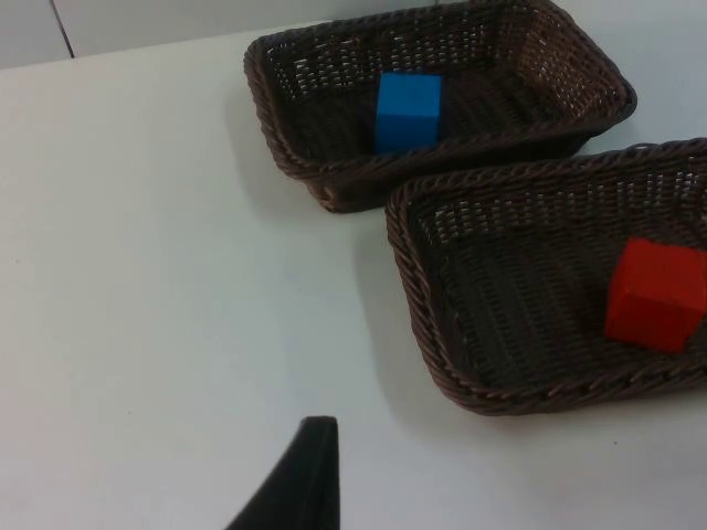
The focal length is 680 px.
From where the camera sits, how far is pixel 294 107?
0.613 m

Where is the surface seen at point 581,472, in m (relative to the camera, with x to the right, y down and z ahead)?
(0.134, 0.117, 0.410)

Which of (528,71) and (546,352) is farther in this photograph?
(528,71)

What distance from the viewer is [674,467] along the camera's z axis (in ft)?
1.351

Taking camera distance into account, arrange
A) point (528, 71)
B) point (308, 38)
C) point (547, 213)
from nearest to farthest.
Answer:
point (547, 213) → point (308, 38) → point (528, 71)

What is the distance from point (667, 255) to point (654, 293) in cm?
3.5

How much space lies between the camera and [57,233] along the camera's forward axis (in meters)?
0.540

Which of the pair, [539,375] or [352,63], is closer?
[539,375]

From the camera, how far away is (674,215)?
52.4cm

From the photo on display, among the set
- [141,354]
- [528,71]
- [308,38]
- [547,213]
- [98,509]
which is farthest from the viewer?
[528,71]

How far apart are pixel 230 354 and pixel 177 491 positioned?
0.098 m

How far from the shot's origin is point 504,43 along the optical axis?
646 mm

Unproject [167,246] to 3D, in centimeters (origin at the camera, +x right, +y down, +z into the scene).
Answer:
(-14.9, -2.4, 53.1)

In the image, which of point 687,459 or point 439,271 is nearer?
point 687,459

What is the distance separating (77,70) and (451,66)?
0.371 metres

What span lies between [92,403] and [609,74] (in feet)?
1.526

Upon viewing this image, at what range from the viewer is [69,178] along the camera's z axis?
0.581m

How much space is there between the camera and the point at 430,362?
38.9cm

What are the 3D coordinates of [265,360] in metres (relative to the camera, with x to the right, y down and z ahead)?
(-0.063, 0.057, 0.463)

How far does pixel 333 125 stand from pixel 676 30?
1.311ft

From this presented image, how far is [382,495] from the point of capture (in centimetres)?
40.2

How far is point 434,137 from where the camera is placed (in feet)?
1.776

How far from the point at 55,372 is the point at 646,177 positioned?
0.441 metres
